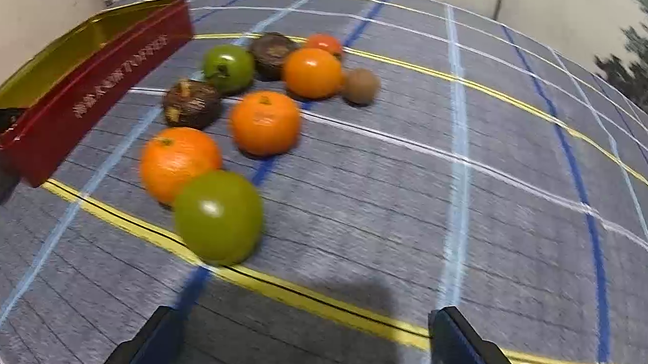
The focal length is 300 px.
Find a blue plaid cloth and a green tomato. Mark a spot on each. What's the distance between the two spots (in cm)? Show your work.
Blue plaid cloth: pixel (457, 183), depth ~ 15.3 cm
Green tomato: pixel (218, 216), depth ~ 10.7 cm
Offset in the image plane ~ 11.8 cm
Depth offset = 15.3 - 10.7 = 4.6 cm
Total distance = sqrt(offset in the image plane**2 + depth offset**2) = sqrt(11.8**2 + 4.6**2) = 12.7 cm
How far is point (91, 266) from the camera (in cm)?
12.4
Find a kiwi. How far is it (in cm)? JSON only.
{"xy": [360, 85], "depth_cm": 17.7}
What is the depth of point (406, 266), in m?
0.126
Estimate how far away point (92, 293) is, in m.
0.116
